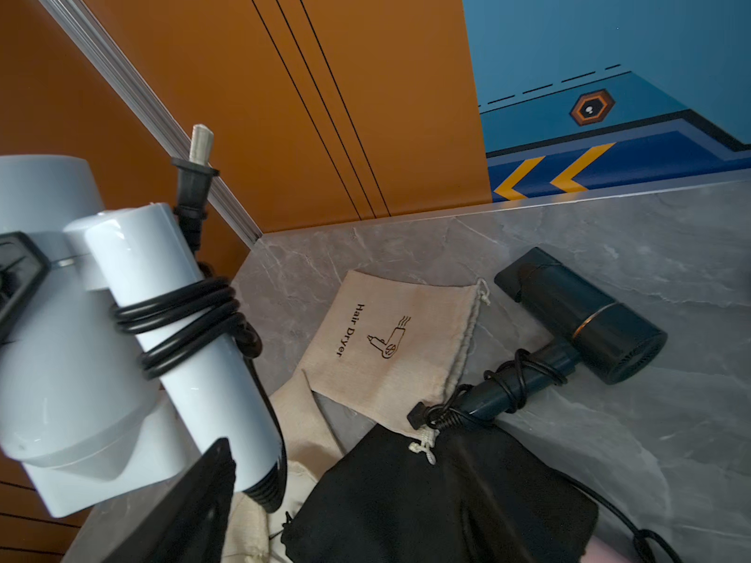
### Estimate the straight-line distance from the gripper tips to the black hair dryer at x=580, y=321. [cm] Round it.
About 33 cm.

